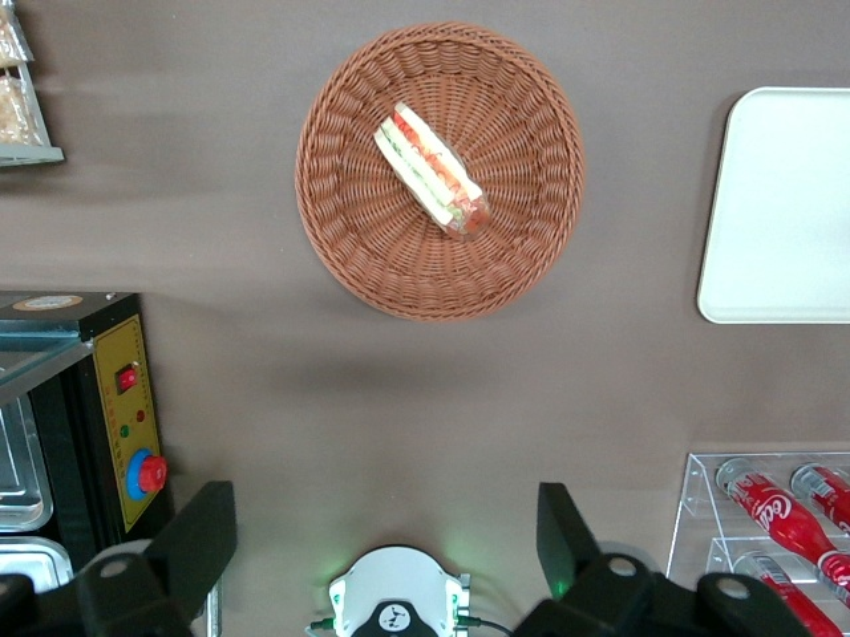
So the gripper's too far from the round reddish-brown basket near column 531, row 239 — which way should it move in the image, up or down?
up
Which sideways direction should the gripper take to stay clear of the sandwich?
left
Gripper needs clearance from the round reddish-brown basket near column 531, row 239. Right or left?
left
